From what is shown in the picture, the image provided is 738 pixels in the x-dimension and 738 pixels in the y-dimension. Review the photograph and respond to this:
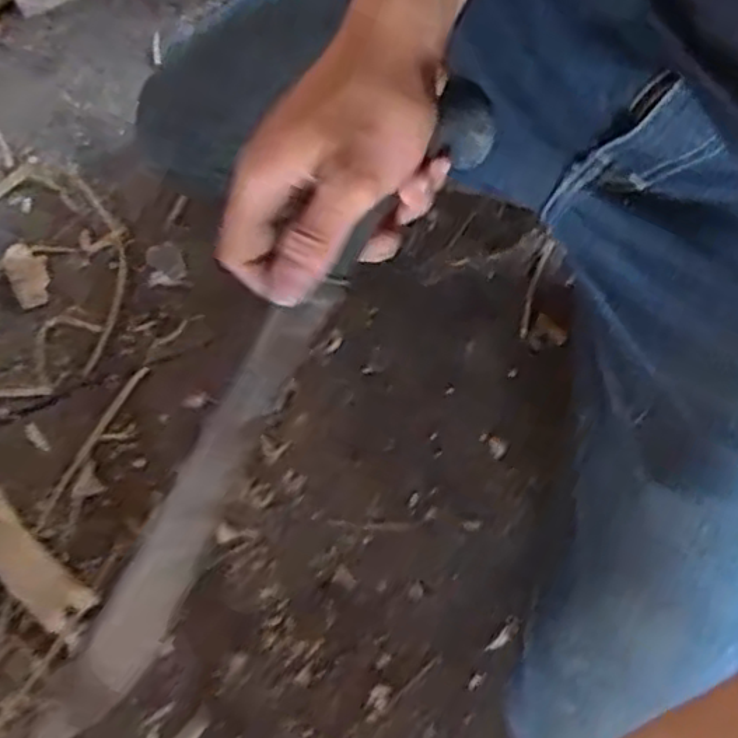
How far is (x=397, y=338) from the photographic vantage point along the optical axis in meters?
0.741

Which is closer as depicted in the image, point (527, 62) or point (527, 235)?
point (527, 62)

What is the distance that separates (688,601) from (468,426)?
0.904 ft

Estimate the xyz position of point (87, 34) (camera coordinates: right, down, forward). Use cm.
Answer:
(-25.1, -32.0, 82.6)

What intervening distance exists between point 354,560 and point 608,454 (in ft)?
0.950

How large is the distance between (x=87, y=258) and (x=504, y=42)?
473 millimetres

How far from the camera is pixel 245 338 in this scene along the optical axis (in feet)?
2.598

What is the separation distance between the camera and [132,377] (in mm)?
799

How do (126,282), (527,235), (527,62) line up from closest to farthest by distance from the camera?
(527,62)
(527,235)
(126,282)

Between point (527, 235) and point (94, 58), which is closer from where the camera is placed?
point (527, 235)

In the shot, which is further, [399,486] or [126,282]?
[126,282]

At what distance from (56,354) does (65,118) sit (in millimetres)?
216

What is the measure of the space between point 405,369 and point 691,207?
34.6 cm

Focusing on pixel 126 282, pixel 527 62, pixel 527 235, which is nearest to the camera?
pixel 527 62

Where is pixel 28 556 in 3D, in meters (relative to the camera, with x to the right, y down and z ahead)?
(-0.258, 0.144, 0.785)

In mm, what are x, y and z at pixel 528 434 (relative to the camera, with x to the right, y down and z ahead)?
(138, 53, 687)

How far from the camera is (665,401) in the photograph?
463 mm

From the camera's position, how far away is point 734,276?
1.390ft

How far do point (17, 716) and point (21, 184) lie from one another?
1.457 feet

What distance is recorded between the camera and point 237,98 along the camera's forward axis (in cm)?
63.4

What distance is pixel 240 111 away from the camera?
637mm

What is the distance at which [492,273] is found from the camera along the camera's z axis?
0.714 meters

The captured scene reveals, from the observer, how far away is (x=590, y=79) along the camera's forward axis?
0.447 meters
